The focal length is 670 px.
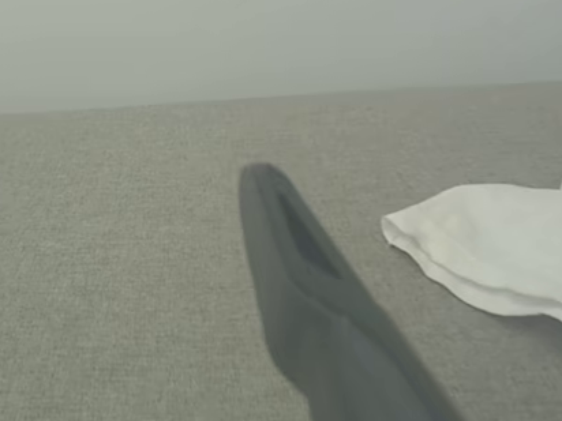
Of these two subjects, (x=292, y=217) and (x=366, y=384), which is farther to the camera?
(x=292, y=217)

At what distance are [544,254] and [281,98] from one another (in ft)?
0.765

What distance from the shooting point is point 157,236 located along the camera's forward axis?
0.338m

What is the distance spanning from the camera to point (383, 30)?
676mm

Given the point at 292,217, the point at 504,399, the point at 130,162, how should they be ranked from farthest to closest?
the point at 130,162, the point at 504,399, the point at 292,217

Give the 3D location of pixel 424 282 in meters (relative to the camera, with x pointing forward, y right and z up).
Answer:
(0.312, 0.060, -0.030)

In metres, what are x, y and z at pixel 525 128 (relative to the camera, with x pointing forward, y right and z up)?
(0.436, 0.143, 0.051)

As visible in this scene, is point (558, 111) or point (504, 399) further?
point (558, 111)

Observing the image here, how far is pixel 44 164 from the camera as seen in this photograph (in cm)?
40.6

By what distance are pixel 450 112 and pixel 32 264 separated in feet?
0.937

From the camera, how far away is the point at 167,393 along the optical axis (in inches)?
10.17

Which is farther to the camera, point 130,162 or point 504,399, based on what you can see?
point 130,162

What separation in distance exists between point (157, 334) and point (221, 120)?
213 millimetres

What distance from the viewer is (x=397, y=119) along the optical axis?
45.0cm

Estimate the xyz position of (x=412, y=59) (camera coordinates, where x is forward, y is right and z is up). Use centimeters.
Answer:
(69.7, 12.8, 15.3)

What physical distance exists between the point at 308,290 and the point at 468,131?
1.222 feet

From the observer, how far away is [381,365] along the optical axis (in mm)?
73

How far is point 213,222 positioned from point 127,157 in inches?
3.84

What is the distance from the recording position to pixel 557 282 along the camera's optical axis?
297mm

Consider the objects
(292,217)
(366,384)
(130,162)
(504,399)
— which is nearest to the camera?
(366,384)

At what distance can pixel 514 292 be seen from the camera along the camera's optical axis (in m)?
0.300

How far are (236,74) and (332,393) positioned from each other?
63.2 centimetres

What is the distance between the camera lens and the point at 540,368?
0.904 feet
